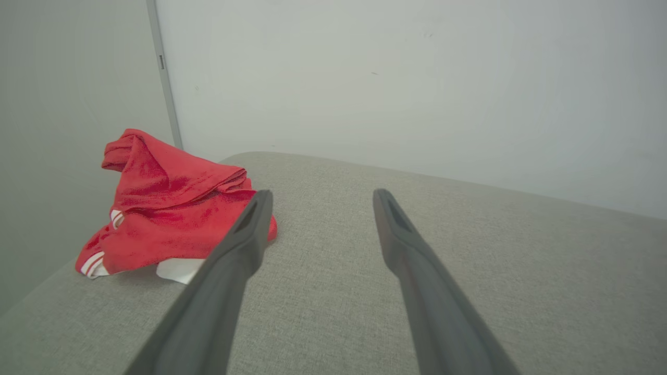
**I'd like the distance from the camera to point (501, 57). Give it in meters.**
I'd estimate 0.540 m.

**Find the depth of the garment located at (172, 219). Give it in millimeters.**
Roughly 266 mm.

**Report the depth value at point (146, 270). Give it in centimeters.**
It's about 25.7 cm away.

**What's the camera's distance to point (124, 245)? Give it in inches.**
9.0 in, roughly.

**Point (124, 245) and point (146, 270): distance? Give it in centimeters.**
Best guess: 4.3 cm.

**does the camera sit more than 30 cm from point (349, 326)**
No.

